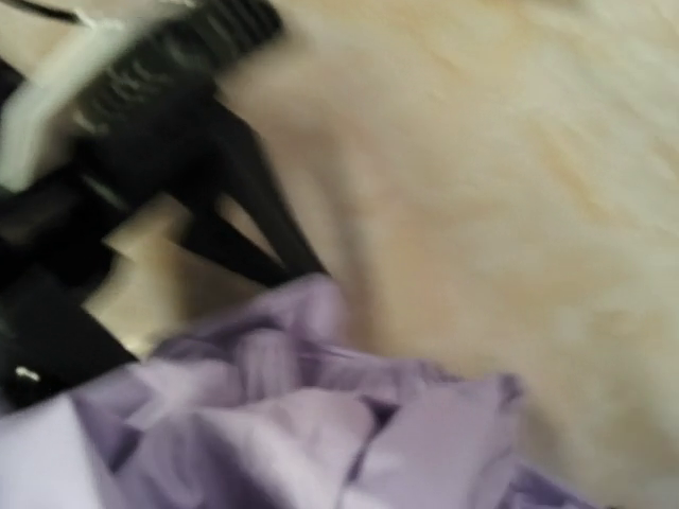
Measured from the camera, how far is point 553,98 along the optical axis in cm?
25.5

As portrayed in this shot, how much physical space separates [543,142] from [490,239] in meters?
0.06

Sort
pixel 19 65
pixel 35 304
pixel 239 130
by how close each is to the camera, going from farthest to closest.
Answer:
1. pixel 19 65
2. pixel 239 130
3. pixel 35 304

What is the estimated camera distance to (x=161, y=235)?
0.27m

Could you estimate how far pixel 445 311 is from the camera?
22.3 centimetres

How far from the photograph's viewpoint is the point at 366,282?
0.772 feet

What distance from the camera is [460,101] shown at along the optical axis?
26.5 centimetres

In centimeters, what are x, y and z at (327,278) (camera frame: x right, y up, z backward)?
(-0.3, -1.0, -22.7)

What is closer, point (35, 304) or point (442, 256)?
point (35, 304)

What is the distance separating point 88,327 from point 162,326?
0.11m

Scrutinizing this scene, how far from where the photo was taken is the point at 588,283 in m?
0.21

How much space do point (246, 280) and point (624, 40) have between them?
0.24 meters

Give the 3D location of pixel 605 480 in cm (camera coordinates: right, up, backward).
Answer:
(10.3, -8.6, -18.3)

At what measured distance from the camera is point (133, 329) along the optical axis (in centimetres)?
25.0

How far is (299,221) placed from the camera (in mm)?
255

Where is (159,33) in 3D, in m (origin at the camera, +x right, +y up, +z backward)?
(-0.042, 0.053, -0.122)

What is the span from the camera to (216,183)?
221mm

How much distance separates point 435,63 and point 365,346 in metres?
0.16

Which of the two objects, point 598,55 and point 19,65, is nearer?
point 598,55

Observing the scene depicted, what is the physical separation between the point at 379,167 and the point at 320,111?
0.05m

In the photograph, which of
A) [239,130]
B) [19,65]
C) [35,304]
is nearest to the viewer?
[35,304]

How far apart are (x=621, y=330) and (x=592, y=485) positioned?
2.48 inches
